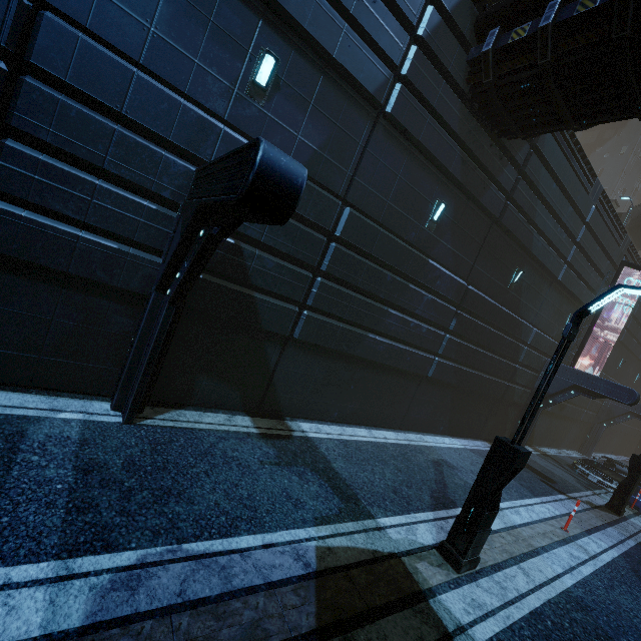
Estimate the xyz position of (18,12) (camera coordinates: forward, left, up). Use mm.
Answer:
(4445, 4188, 4272)

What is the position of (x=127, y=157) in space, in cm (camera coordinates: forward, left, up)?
(549, 330, 279)

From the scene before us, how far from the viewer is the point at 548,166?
1180cm

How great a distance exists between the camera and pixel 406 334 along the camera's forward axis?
34.1 feet

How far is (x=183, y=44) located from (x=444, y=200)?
7.59m

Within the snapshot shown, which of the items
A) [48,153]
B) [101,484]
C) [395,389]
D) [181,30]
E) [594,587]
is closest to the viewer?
[101,484]

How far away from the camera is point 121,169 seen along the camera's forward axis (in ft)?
18.0

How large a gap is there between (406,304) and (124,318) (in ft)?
24.7

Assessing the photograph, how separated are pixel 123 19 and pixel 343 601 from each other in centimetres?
928

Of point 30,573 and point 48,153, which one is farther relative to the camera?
point 48,153

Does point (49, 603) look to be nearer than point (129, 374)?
Yes

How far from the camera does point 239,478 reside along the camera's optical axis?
5871mm

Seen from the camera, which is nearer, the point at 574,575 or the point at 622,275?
the point at 574,575

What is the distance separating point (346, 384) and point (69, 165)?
816 cm

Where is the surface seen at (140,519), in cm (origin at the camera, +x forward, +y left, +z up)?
(428, 240, -266)

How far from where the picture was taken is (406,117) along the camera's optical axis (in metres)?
8.05

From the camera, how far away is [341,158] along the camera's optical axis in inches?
304

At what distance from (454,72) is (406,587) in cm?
1138

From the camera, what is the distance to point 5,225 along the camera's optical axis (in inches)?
196

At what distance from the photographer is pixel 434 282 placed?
10.4 metres

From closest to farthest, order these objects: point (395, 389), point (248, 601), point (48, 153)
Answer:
1. point (248, 601)
2. point (48, 153)
3. point (395, 389)

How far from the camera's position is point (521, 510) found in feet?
31.2

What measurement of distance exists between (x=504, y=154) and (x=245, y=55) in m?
8.70
